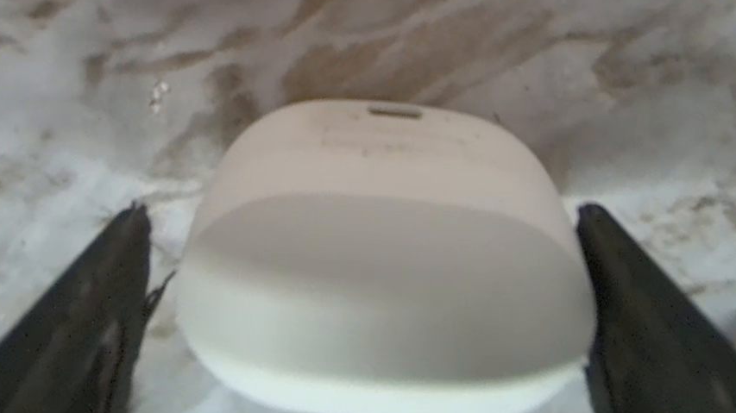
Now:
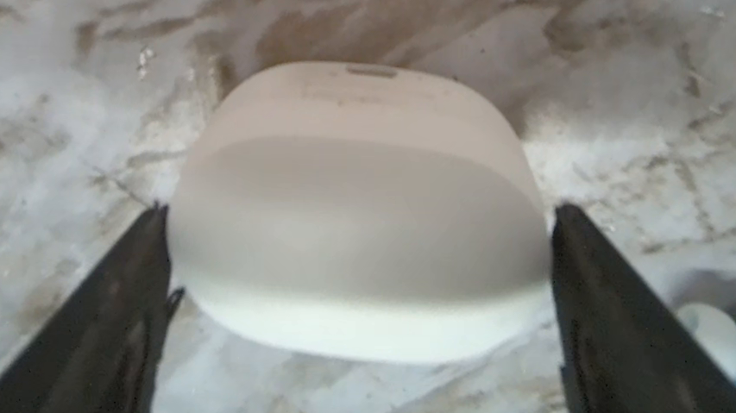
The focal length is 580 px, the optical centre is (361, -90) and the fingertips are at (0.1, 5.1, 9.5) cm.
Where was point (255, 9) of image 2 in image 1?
[282, 41]
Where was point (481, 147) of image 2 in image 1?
[516, 200]
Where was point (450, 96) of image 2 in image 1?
[483, 141]
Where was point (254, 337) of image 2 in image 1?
[268, 402]
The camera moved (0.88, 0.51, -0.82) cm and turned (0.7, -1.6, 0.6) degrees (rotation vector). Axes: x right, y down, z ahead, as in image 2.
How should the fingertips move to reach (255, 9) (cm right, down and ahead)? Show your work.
Match in image 1: (282, 41)
Lens distortion: small
With the camera's turn undone = (282, 41) rotated by (-0.7, 1.6, -0.6) degrees = (300, 49)
Shift in x = 300 - 255 = 45 px
Pixels from centre = 300 - 361 = -61 px
Depth = (focal length * move right - pixels from centre * move ahead) / shift = (580 * 0.88 - (-61) * (-0.82)) / 45 = (510.4 - 50.02) / 45 = 460.38 / 45 = 10.2 cm
Right of the camera = (x - centre x) * depth / focal length = (255 - 361) * 10.2 / 580 = -1.9 cm
Down from the camera = (y - centre y) * depth / focal length = (9 - (-90)) * 10.2 / 580 = 1.7 cm
From the fingertips = (right, down, depth) - fingertips = (-1.9, 1.7, 10.2) - (0.1, 5.1, 9.5) = (-2.0, -3.4, 0.7) cm
Would closing now pinch that exact spot? no
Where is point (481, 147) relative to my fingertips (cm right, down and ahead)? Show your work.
Match in image 1: (516, 200)
Lens distortion: small
With the camera's turn undone = (516, 200) rotated by (-0.7, 1.6, -0.6) degrees = (538, 210)
Shift in y = 210 - 147 = 63 px
Pixels from centre = 210 - (-90) = 300 px
Depth = (focal length * move down - pixels from centre * move ahead) / shift = (580 * 0.51 - 300 * (-0.82)) / 63 = (295.8 - (-246)) / 63 = 541.8 / 63 = 8.6 cm
Right of the camera ≈ 1.8 cm
Down from the camera ≈ 3.3 cm
From the fingertips = (right, down, depth) - fingertips = (1.8, 3.3, 8.6) - (0.1, 5.1, 9.5) = (1.7, -1.8, -0.9) cm
Would closing now pinch that exact spot? no
